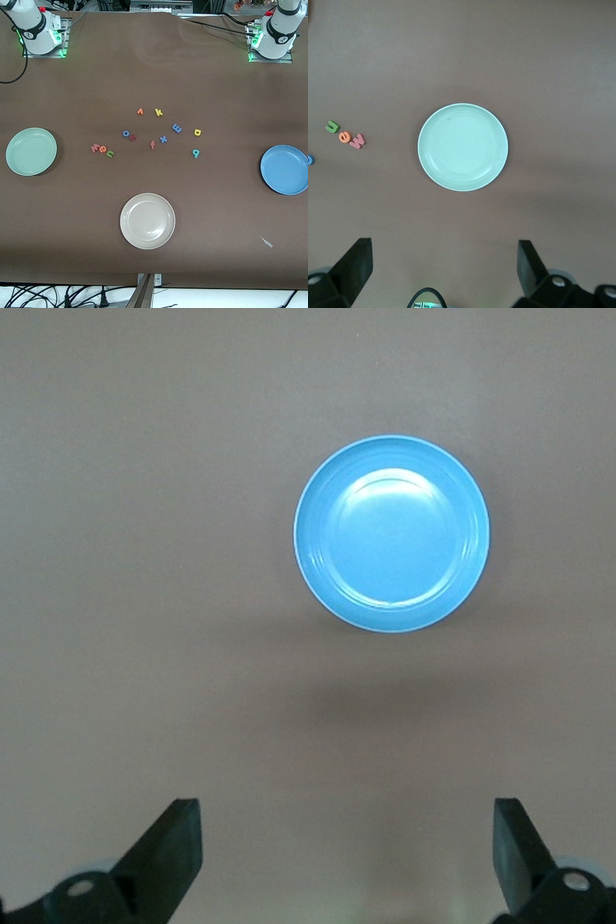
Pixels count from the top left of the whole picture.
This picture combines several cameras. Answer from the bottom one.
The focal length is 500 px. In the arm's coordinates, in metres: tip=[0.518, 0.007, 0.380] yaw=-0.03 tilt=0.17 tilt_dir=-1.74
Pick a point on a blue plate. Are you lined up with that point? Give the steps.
Blue plate: at (392, 534)
Where the gripper would land: (379, 588)
Offset right in the picture ~ 0.015 m
Offset up in the picture ~ 0.056 m
Picture right, in the arm's axes = (cos(yaw), sin(yaw)) = (cos(-0.03), sin(-0.03)) = (1.000, -0.030)
Picture up, in the arm's axes = (-sin(yaw), cos(yaw)) = (0.030, 1.000)
Move = offset right * picture right + offset up * picture up = 0.015 * (1.000, -0.030) + 0.056 * (0.030, 1.000) = (0.017, 0.056) m
Goal = tip + move = (0.518, 0.007) + (0.017, 0.056) = (0.535, 0.063) m
Length of the move = sqrt(0.017**2 + 0.056**2) = 0.059 m
Lined up (within 0.02 m)? 0.059 >= 0.02, so no
